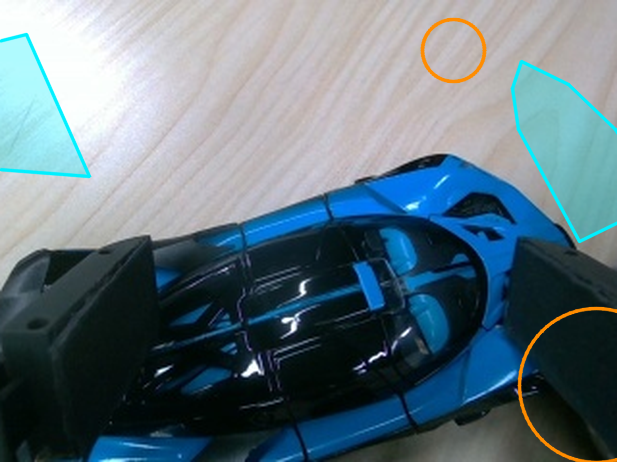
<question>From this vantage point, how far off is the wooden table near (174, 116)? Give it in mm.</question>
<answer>162 millimeters</answer>
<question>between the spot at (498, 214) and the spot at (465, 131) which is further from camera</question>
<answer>the spot at (465, 131)</answer>
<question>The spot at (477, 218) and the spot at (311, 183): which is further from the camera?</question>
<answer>the spot at (311, 183)</answer>
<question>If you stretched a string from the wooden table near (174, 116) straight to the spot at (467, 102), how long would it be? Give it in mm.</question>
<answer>113 millimeters</answer>
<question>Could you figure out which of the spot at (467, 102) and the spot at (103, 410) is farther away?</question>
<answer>the spot at (467, 102)</answer>
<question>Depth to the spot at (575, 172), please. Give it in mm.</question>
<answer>148 millimeters</answer>
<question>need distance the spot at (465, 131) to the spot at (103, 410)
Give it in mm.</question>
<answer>144 millimeters</answer>
